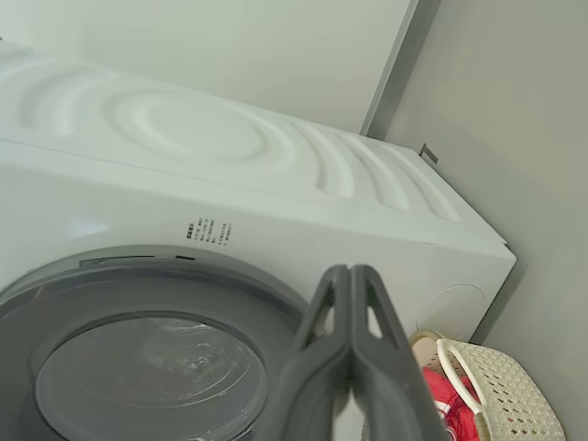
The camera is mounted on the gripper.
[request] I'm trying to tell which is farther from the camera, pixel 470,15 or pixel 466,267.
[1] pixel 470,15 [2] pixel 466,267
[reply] [1] pixel 470,15
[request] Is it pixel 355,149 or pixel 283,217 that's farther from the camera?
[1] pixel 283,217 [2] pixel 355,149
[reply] [2] pixel 355,149
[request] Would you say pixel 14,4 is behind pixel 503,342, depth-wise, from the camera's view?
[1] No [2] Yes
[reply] [2] Yes
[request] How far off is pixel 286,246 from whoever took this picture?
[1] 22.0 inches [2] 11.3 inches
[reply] [1] 22.0 inches
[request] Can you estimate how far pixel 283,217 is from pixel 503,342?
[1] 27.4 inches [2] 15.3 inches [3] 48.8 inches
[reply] [2] 15.3 inches
